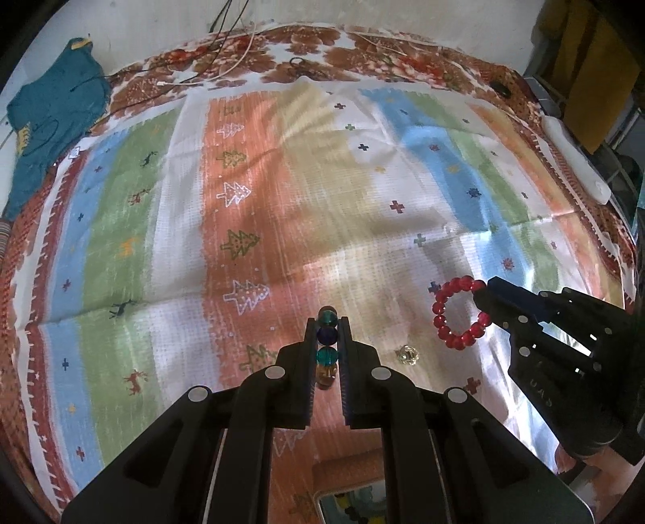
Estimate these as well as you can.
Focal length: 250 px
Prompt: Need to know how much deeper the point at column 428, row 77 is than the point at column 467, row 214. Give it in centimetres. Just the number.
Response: 22.4

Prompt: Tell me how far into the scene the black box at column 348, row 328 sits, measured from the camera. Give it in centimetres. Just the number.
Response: not in this picture

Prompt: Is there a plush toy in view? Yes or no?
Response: no

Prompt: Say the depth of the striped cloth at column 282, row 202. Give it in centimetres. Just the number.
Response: 27.5

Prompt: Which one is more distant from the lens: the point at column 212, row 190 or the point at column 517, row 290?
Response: point at column 212, row 190

